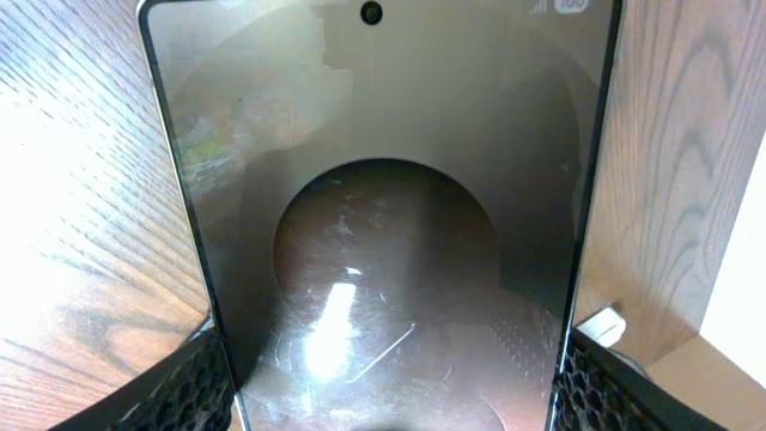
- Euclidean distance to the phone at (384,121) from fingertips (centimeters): 5.6
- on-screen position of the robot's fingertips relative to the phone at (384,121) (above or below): below
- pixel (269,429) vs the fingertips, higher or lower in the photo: lower
